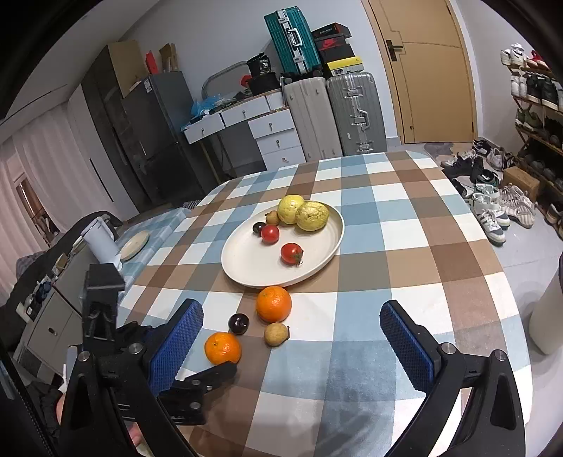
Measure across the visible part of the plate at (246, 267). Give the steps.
Actual span ≈ 21.6 cm
Edges: (220, 257), (342, 237)
Span in the image = √((342 − 220)² + (257 − 237)²) = 124 px
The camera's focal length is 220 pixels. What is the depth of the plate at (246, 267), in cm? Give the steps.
Distance = focal length × actual span / span in the image = 220 × 21.6 / 124 = 38.3 cm
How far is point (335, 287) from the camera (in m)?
0.29
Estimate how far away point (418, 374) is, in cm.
6.2
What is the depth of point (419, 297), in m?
0.23
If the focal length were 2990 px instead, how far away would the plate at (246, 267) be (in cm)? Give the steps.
Distance = focal length × actual span / span in the image = 2990 × 21.6 / 124 = 520.8 cm
